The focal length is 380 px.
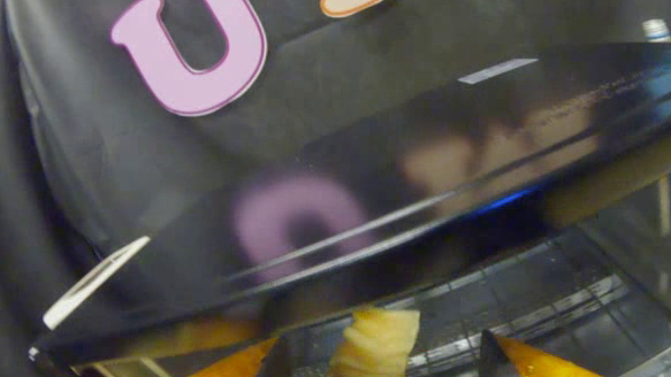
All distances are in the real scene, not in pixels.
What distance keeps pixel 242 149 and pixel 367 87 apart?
238 mm

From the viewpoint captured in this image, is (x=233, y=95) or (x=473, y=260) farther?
(x=233, y=95)

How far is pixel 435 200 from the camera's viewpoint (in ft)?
0.268

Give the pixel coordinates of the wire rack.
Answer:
[527, 302]

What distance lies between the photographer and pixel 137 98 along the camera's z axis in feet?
1.989

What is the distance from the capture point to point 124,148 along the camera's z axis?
2.117ft

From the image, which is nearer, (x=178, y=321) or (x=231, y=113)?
(x=178, y=321)

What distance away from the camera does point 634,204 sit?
0.139 meters

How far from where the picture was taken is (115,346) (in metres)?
0.092

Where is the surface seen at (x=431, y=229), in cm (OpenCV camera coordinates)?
(1.8, 0.9, 7.1)

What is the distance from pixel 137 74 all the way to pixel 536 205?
2.308 ft

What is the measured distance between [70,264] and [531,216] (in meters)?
0.844

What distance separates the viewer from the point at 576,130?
0.081m

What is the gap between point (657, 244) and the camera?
0.127 meters

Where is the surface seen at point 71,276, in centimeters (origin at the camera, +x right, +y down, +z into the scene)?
(-55.4, 19.9, 61.9)

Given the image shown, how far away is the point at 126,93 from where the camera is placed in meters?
0.605

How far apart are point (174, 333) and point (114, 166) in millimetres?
705
